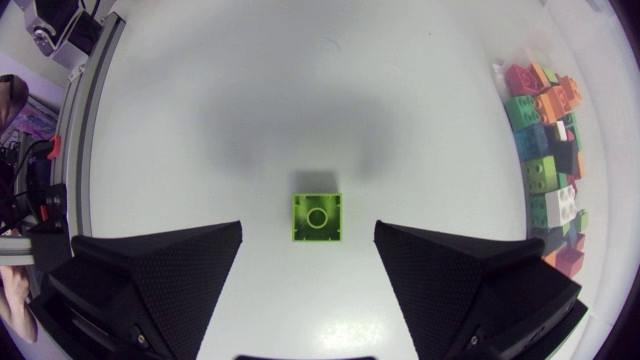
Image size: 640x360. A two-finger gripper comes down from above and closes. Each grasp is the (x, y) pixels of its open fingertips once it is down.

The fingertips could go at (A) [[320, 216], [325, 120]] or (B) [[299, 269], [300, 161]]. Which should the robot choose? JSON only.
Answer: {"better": "B", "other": "finger_hits_object"}

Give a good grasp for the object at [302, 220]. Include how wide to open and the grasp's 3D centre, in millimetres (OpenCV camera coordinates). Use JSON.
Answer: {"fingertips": [[280, 216], [356, 215]], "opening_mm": 54, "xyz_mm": [5, 33, 157]}

